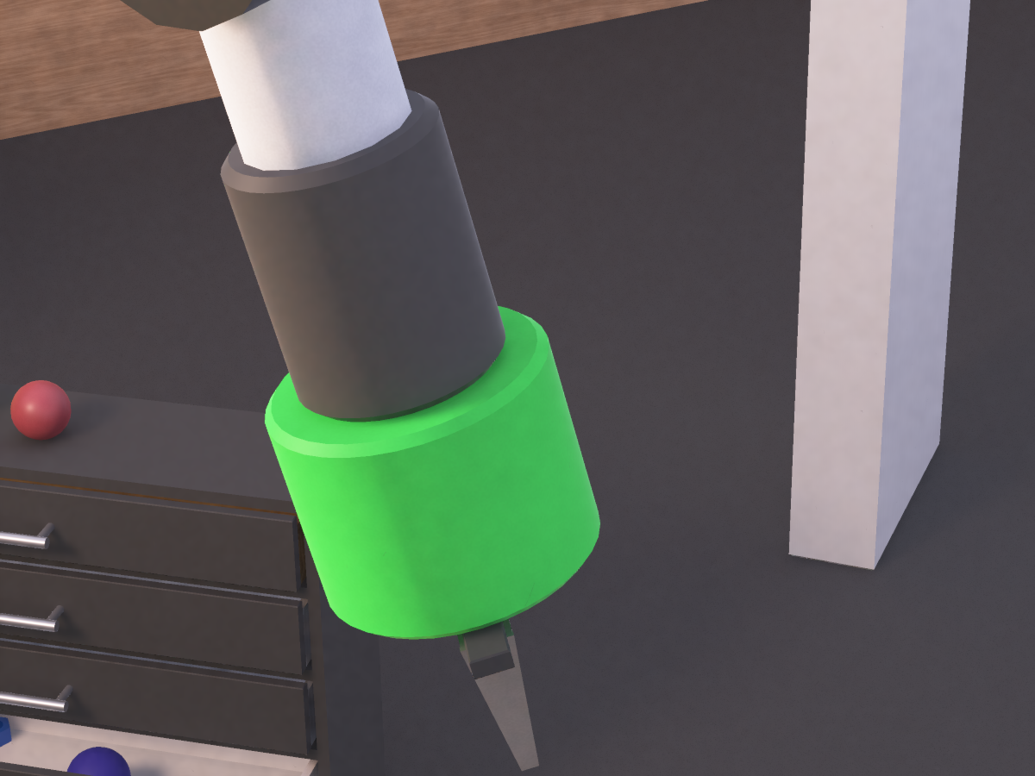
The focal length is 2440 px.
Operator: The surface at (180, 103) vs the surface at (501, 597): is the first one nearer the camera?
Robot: no
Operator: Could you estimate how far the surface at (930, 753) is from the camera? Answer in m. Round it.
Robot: 2.6
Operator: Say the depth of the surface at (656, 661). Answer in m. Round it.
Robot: 2.8
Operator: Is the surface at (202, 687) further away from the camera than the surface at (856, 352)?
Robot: no
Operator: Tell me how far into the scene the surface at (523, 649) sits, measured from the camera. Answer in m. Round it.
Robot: 2.8
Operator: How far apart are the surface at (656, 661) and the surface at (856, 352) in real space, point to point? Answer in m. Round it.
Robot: 0.4
